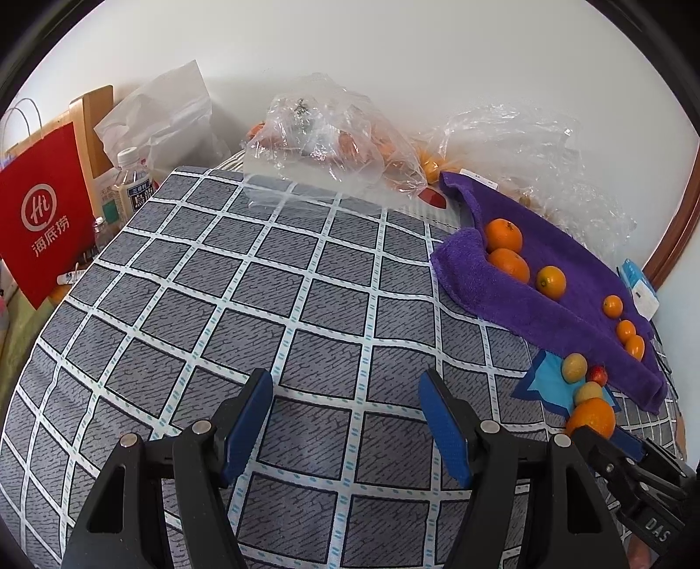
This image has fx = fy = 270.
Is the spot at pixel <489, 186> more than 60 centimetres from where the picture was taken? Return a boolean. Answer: False
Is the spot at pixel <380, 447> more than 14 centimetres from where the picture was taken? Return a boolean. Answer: False
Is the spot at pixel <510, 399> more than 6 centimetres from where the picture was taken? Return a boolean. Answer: True
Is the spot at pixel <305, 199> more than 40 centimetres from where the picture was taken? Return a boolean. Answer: False
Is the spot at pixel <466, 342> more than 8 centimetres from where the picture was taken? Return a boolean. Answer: True
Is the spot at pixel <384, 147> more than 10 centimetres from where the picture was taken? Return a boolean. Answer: True
